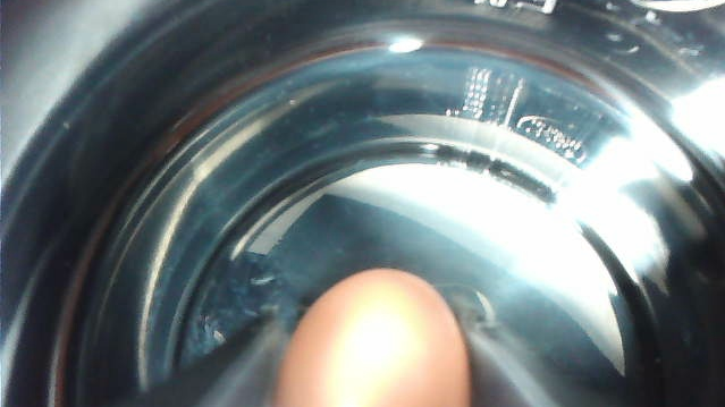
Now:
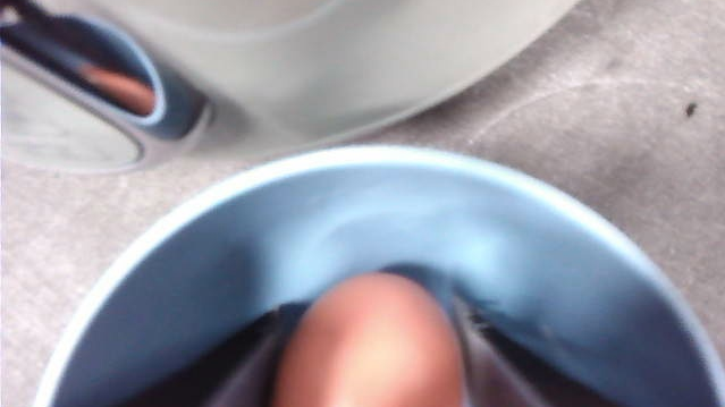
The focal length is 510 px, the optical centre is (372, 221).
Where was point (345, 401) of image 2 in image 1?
moved
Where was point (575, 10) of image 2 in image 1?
out of view
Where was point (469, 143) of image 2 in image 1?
out of view
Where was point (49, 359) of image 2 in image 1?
out of view
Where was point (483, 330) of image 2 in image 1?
on the gripper
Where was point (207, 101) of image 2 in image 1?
out of view
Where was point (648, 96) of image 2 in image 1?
out of view
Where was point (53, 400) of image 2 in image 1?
out of view
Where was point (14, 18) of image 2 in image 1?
out of view
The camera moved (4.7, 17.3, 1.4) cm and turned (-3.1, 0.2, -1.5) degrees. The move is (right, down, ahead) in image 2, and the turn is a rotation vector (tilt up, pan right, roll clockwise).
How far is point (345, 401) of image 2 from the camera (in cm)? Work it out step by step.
In image 1: it moved, so can't triangulate
Depth ≈ 10.0 cm
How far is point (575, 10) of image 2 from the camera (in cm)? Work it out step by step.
In image 1: out of view, so can't triangulate
Depth ≈ 15.0 cm
